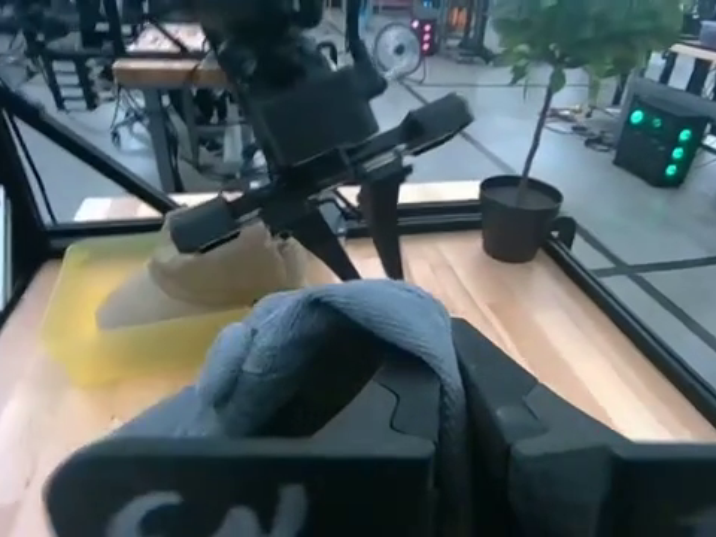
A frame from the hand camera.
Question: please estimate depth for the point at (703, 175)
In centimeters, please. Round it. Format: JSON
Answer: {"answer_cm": 335}

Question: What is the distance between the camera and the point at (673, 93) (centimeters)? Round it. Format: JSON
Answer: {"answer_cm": 292}

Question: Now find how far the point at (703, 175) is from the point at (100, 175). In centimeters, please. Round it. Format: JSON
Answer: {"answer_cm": 396}

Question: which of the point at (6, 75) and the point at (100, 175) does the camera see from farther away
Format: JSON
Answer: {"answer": "point at (100, 175)"}

